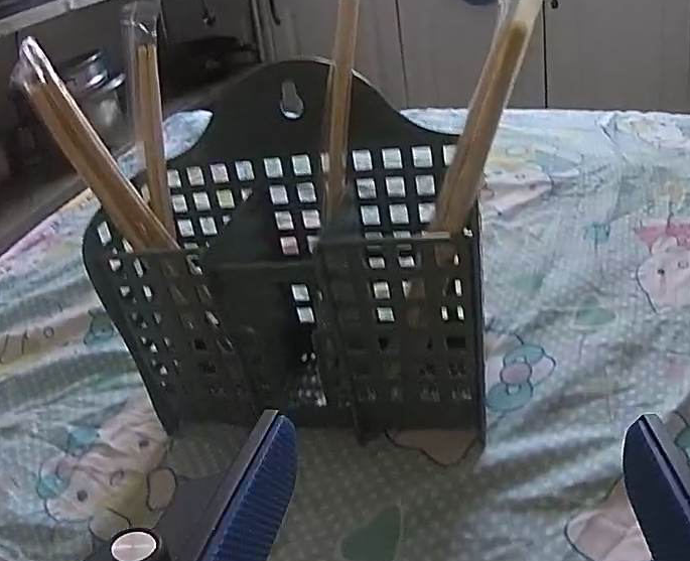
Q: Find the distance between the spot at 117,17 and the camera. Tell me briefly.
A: Approximately 1694 millimetres.
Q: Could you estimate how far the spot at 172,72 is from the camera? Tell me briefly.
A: About 1657 millimetres from the camera.
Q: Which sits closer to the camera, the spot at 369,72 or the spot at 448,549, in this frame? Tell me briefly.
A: The nearer one is the spot at 448,549.
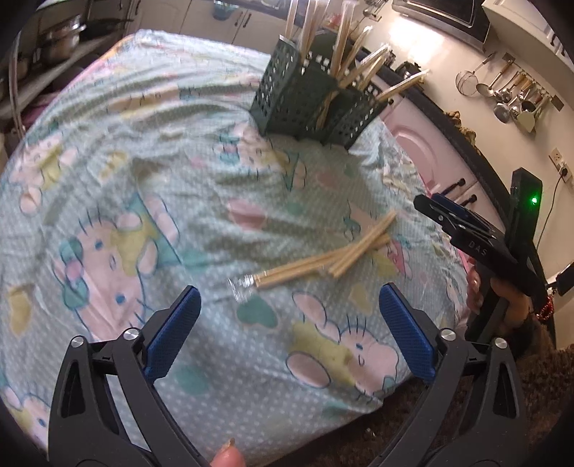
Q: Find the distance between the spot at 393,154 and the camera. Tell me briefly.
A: Approximately 474 millimetres.
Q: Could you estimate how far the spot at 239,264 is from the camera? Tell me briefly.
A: About 163 millimetres from the camera.
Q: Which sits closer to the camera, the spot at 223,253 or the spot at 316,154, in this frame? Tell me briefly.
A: The nearer one is the spot at 223,253.
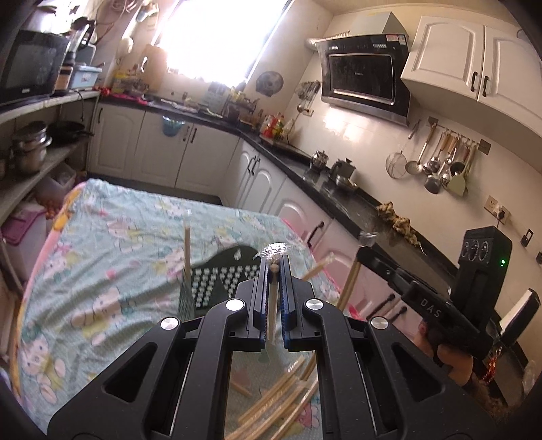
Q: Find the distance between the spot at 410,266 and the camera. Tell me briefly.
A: Approximately 539 millimetres.
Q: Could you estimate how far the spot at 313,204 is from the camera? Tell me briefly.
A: About 874 millimetres from the camera.
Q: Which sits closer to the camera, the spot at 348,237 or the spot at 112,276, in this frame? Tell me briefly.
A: The nearer one is the spot at 112,276.
